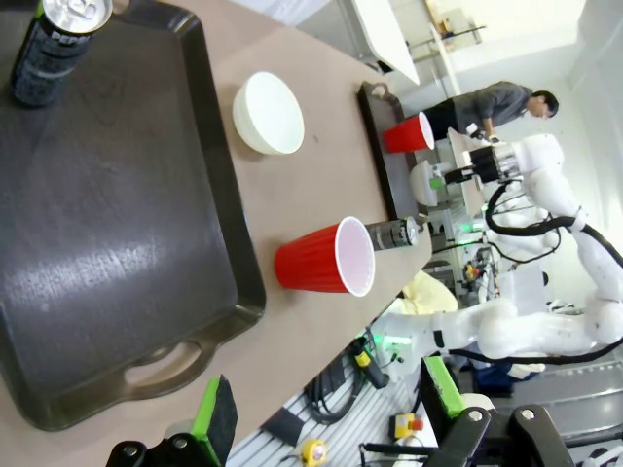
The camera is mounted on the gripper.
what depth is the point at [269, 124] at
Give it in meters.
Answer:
0.414 m
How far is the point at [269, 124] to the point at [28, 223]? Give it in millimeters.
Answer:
293 mm
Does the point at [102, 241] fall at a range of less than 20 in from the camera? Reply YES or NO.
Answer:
YES
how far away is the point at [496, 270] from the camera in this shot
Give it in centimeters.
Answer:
262.3 cm
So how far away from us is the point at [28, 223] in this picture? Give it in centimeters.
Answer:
21.0 cm
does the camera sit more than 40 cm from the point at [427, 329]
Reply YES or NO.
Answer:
YES
